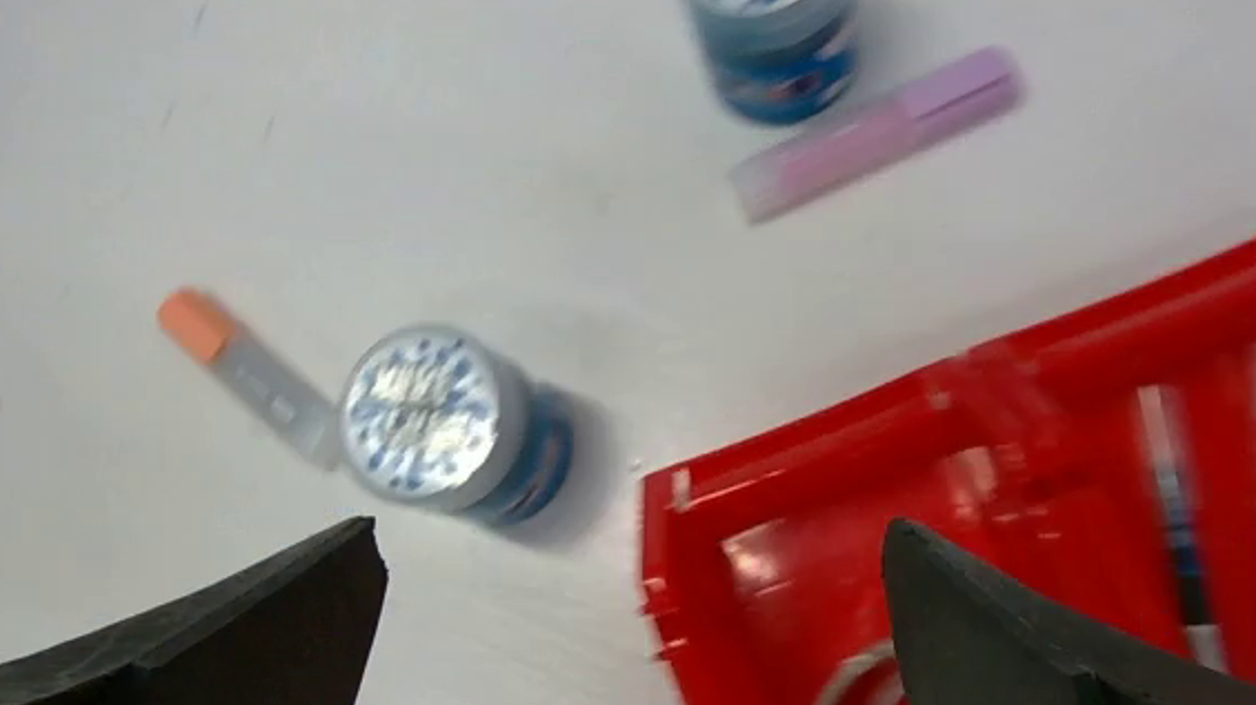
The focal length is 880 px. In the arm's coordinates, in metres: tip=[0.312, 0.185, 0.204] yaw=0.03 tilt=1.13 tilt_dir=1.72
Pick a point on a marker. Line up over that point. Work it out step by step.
Marker: at (196, 323)
Going straight down, the gripper lands at: (775, 600)
Error right in the image ~ -0.254 m
Error up in the image ~ 0.124 m
Image right, in the arm's axes = (cos(yaw), sin(yaw)) = (cos(0.03), sin(0.03)) = (1.000, 0.030)
Image up, in the arm's axes = (-sin(yaw), cos(yaw)) = (-0.030, 1.000)
Move = error right * image right + error up * image up = -0.254 * (1.000, 0.030) + 0.124 * (-0.030, 1.000) = (-0.258, 0.116) m
Goal = tip + move = (0.312, 0.185) + (-0.258, 0.116) = (0.054, 0.301) m
Length of the move = sqrt((-0.258)**2 + 0.116**2) = 0.283 m
Lined up already (within 0.02 m)? 0.283 >= 0.02, so no
